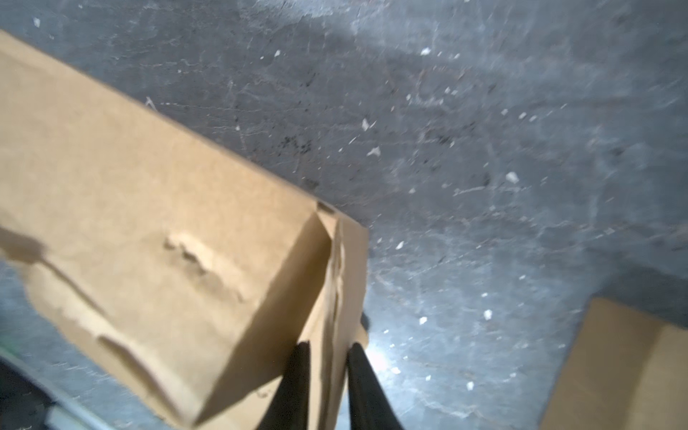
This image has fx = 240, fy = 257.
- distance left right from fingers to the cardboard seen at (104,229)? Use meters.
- left 0.064 m
